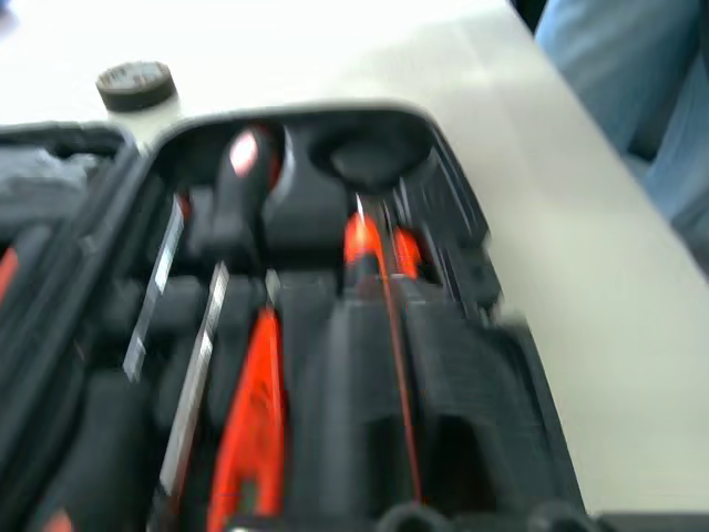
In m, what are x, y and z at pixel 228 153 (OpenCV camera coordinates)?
(-0.062, -0.057, 0.218)

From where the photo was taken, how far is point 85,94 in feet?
1.116

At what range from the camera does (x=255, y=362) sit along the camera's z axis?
134mm

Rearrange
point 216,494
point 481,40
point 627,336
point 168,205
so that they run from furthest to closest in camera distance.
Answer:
1. point 481,40
2. point 168,205
3. point 627,336
4. point 216,494

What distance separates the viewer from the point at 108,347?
148mm

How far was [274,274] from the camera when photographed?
17.7 centimetres

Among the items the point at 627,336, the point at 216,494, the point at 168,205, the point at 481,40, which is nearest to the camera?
the point at 216,494

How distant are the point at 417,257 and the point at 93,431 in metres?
0.108

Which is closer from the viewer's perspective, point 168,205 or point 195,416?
point 195,416

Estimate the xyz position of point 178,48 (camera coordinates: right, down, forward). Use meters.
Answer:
(-0.157, -0.198, 0.390)

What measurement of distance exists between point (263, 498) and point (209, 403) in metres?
0.037

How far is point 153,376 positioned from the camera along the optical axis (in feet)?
0.460

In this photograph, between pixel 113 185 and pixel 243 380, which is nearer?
pixel 243 380

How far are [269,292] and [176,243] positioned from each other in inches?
2.12

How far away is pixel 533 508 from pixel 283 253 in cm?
13.8

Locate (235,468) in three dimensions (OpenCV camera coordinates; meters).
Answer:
(-0.030, 0.051, 0.112)

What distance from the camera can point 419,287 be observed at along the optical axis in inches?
3.53

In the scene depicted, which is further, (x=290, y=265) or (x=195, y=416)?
(x=290, y=265)

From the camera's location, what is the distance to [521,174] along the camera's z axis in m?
0.232

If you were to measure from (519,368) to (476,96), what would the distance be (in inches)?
9.59

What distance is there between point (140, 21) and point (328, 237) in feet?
1.375

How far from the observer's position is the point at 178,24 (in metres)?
0.434

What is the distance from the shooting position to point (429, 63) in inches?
13.14
